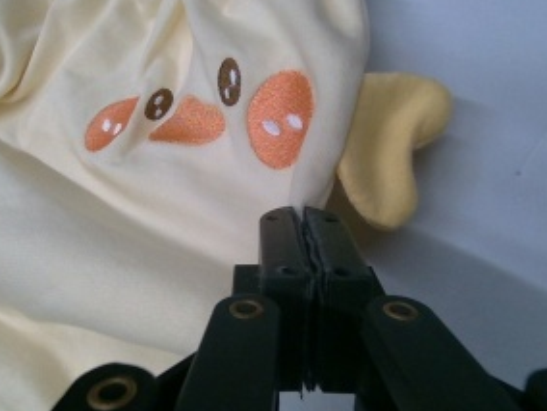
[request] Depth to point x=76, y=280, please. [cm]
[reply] 13.1
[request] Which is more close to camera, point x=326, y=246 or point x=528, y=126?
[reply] point x=326, y=246
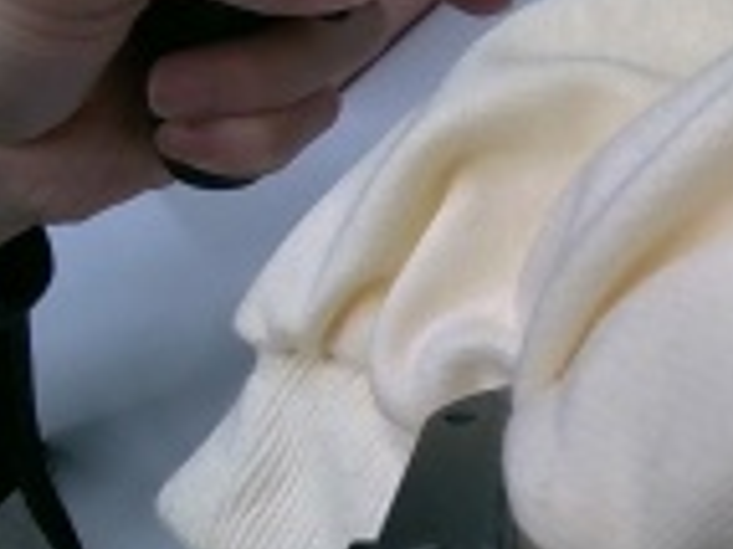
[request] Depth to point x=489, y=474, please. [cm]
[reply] 8.5
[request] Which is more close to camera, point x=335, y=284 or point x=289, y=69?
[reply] point x=335, y=284
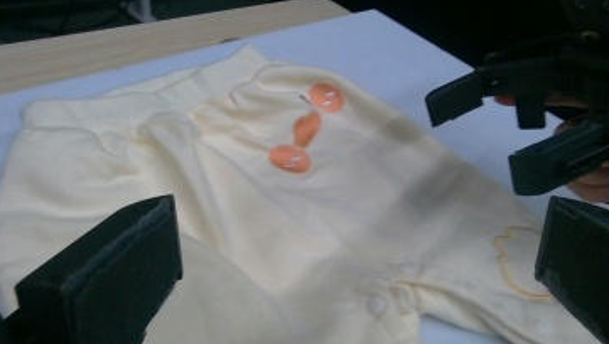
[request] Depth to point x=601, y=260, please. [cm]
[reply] 6.5
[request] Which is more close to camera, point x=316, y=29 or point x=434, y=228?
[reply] point x=434, y=228
